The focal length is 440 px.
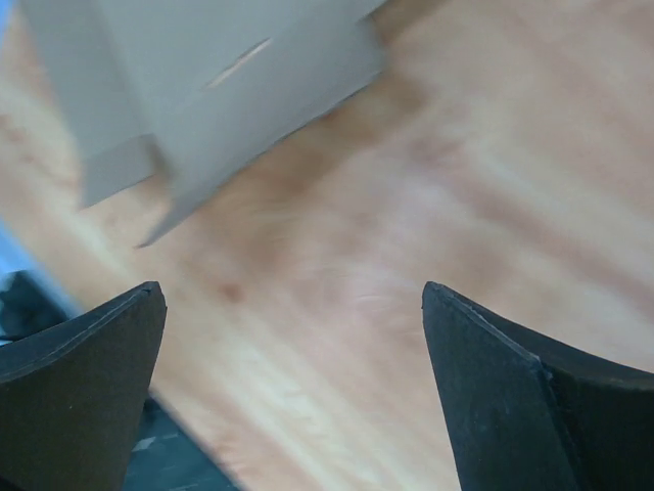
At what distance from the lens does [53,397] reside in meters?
0.08

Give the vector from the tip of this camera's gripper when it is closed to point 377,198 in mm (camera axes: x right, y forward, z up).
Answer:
(48, 126, 46)

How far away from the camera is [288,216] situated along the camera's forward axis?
0.974 ft

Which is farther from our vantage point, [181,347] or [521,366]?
[181,347]

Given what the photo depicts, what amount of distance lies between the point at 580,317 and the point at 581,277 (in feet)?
0.07

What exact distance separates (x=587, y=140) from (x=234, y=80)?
0.723 feet

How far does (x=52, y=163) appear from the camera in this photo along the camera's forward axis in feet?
1.24

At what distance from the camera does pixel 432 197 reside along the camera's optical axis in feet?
0.86

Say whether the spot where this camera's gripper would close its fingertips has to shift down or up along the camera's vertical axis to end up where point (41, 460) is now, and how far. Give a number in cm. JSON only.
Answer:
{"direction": "down", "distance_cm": 2.2}

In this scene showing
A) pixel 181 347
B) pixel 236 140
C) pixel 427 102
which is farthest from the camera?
pixel 181 347

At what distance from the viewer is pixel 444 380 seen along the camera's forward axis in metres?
0.13

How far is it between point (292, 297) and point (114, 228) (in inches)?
6.73

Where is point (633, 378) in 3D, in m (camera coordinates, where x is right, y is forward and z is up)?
(0.048, 0.072, -0.021)

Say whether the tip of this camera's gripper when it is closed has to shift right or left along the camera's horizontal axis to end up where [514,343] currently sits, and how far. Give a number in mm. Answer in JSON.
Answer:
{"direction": "right", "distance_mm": 57}

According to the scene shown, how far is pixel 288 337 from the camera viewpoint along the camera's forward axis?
0.991ft

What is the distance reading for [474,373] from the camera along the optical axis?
109mm

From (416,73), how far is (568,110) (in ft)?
0.27

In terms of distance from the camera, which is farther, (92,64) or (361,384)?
(92,64)

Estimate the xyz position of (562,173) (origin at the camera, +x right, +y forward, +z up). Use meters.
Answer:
(0.123, 0.239, 0.038)

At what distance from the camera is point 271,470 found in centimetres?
31.3

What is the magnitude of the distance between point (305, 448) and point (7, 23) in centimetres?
46.8

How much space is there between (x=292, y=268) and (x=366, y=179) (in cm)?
7.7

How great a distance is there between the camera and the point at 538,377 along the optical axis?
81mm

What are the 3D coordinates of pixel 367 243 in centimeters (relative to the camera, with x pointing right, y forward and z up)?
(2.5, 27.8, 0.1)

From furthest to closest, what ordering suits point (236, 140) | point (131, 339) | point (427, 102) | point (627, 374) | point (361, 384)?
point (236, 140)
point (361, 384)
point (427, 102)
point (131, 339)
point (627, 374)

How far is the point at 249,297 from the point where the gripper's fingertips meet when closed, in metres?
0.17
